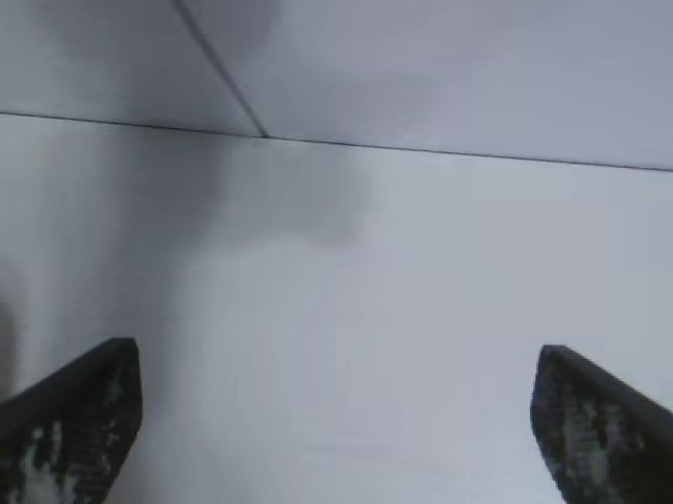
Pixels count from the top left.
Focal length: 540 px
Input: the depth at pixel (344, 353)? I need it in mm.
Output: ~301mm
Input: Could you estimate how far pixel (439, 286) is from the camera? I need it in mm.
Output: ~301mm
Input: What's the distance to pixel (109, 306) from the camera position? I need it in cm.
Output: ~31.7cm
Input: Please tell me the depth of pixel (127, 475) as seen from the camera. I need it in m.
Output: ~0.304m
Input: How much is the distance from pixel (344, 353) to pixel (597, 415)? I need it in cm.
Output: ~21.1cm
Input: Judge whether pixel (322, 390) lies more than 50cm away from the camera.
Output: nope
